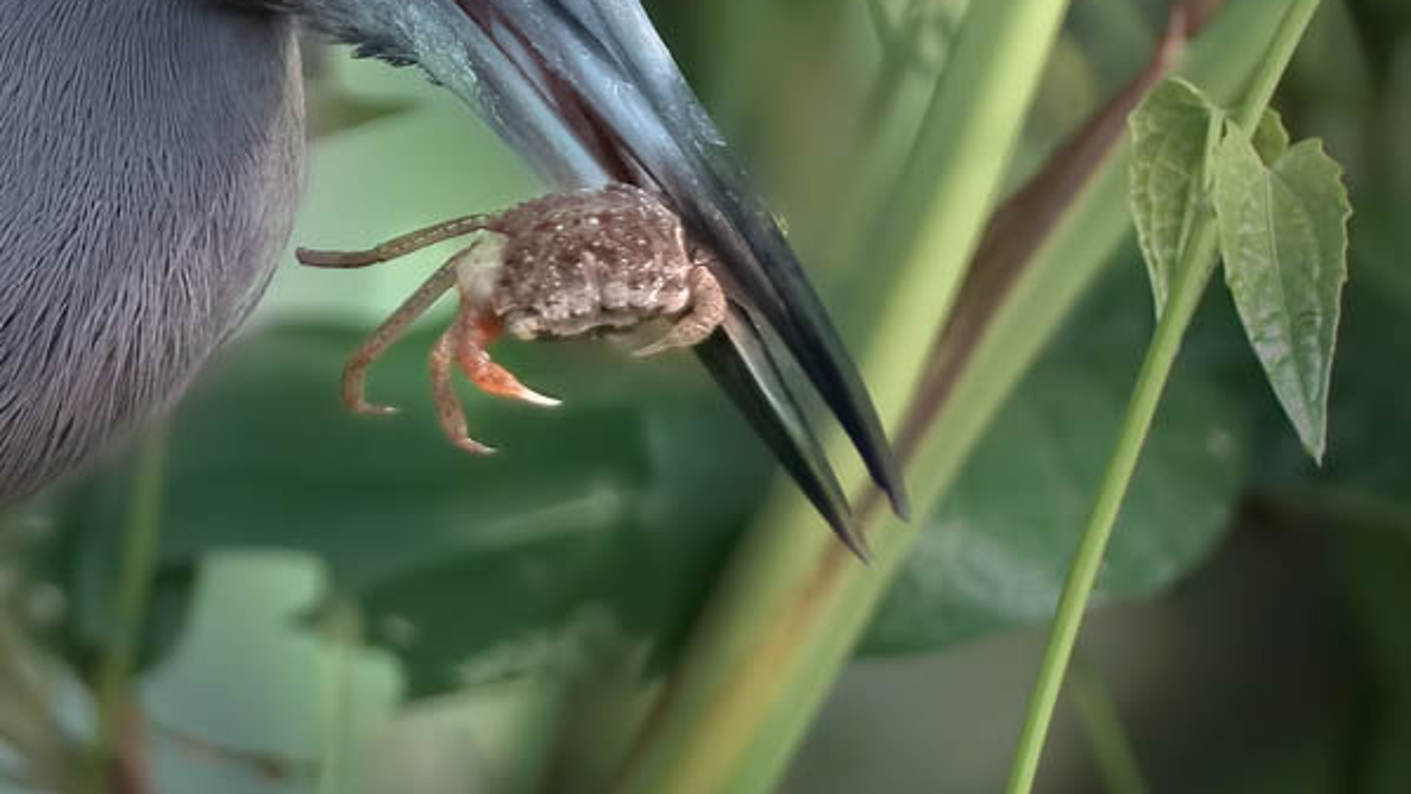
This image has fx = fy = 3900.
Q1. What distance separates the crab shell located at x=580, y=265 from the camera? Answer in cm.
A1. 39.9cm

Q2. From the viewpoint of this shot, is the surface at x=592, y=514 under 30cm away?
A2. No

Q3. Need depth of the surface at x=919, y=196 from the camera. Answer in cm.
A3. 43.2cm

